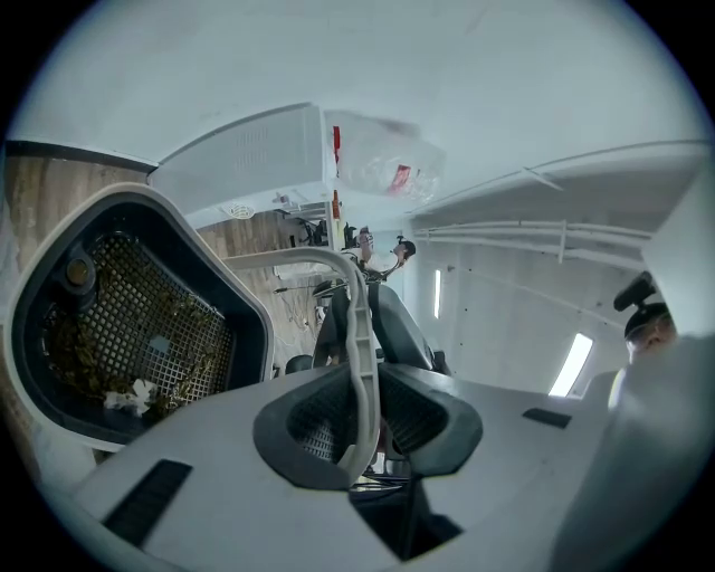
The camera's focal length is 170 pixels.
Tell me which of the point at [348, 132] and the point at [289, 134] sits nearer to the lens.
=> the point at [289, 134]
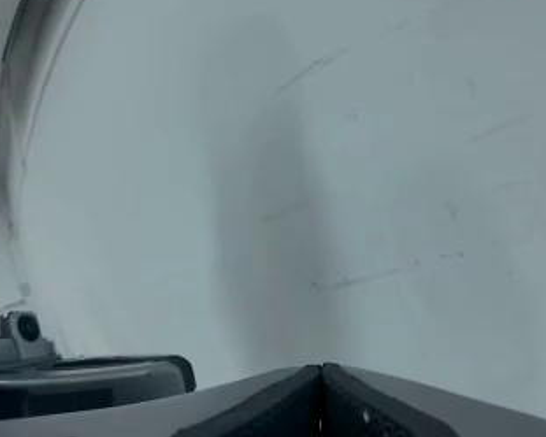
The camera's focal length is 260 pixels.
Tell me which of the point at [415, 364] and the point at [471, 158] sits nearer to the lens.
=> the point at [471, 158]
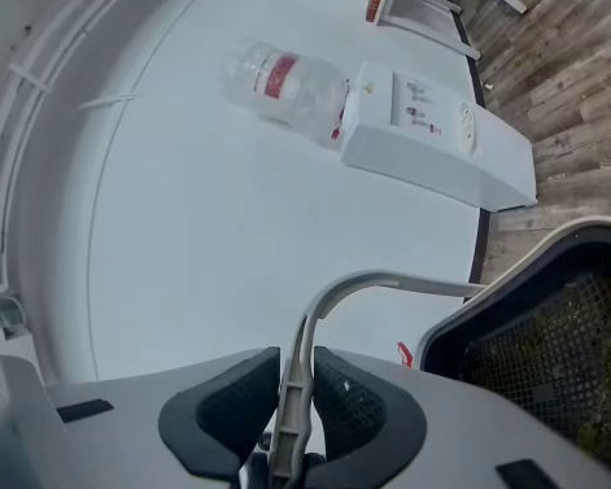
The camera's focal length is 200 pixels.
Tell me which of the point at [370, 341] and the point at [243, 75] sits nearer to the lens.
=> the point at [243, 75]
